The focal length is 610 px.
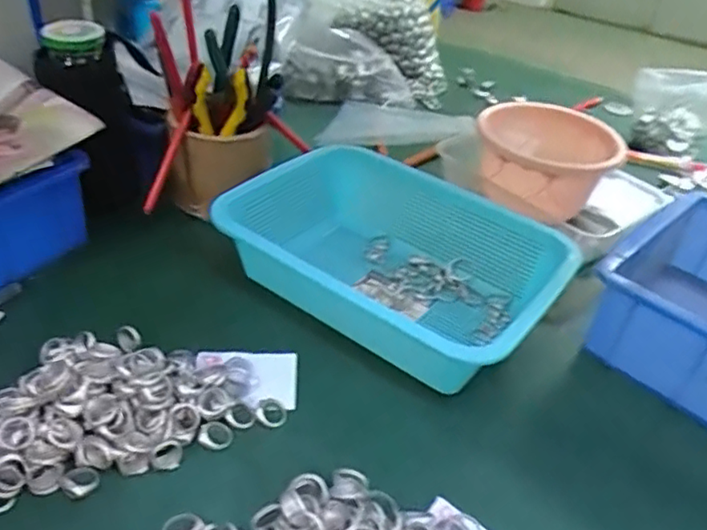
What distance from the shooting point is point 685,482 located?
41.8 cm

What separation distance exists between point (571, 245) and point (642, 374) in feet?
0.374

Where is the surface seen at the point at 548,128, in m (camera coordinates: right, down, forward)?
(0.215, -0.151, 0.676)

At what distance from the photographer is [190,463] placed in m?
0.400

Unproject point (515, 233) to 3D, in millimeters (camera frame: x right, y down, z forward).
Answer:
(142, -28, 538)

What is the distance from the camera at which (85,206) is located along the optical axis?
1.828 ft

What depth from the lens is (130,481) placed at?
384 millimetres

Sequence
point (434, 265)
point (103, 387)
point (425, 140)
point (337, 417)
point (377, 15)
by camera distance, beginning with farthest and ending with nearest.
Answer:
point (377, 15) > point (425, 140) > point (434, 265) > point (337, 417) > point (103, 387)

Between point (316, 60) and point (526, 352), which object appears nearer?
point (526, 352)

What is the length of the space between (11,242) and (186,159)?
16.1cm

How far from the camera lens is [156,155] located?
57.1 centimetres

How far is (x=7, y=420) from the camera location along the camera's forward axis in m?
0.384

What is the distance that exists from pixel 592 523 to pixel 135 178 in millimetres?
475

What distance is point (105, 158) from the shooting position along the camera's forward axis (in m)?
0.555

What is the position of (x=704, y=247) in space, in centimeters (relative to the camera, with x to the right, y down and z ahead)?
(33.3, -1.6, 58.2)

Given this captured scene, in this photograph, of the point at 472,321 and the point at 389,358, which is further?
the point at 472,321

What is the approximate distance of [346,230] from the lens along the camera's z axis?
0.605 m

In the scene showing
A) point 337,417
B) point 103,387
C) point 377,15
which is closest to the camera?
point 103,387

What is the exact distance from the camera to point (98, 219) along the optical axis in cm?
56.7

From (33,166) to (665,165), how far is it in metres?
0.699

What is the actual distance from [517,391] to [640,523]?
0.116m

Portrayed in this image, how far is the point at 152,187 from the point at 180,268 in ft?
0.262
